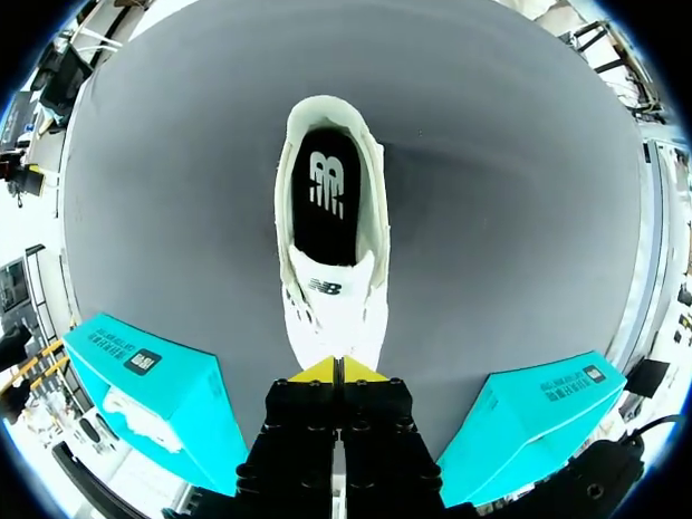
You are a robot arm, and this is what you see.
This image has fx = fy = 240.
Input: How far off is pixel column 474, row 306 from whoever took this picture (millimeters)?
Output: Close to 263 millimeters.
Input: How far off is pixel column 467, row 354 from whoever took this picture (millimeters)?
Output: Close to 278 millimeters.
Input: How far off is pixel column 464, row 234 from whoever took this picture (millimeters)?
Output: Close to 244 millimeters.
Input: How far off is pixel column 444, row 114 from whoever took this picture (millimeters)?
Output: Close to 215 millimeters.
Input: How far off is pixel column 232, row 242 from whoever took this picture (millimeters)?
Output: Close to 257 millimeters.
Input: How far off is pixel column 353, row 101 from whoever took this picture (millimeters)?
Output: Close to 217 millimeters.
